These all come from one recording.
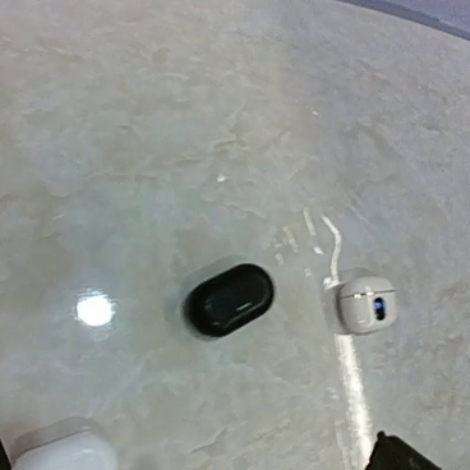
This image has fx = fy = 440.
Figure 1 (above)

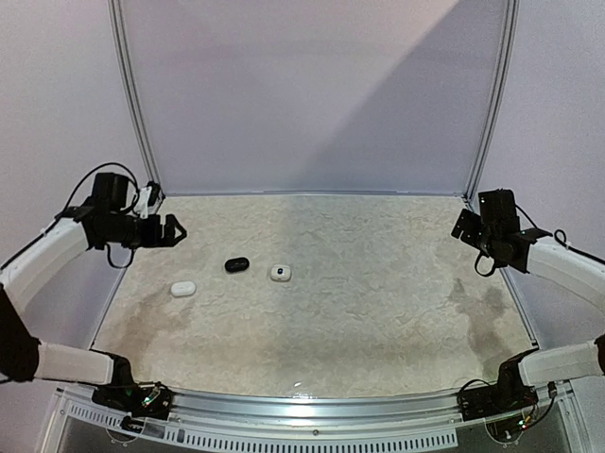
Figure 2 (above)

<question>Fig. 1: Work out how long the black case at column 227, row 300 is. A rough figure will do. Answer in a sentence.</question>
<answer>The true length of the black case at column 227, row 300, not its pixel size, is 7 cm.</answer>
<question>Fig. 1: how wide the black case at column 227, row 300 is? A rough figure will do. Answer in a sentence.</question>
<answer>The breadth of the black case at column 227, row 300 is about 4 cm.</answer>
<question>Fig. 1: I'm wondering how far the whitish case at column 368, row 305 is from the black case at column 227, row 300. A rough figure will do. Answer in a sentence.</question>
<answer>The distance of the black case at column 227, row 300 from the whitish case at column 368, row 305 is about 12 cm.</answer>
